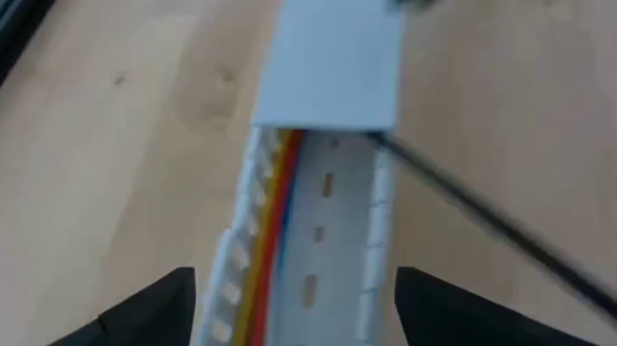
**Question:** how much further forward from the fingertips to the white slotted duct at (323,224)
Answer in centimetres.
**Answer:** Still 5.1 centimetres.

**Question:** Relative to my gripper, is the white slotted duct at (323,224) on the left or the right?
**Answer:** Right, no doubt.

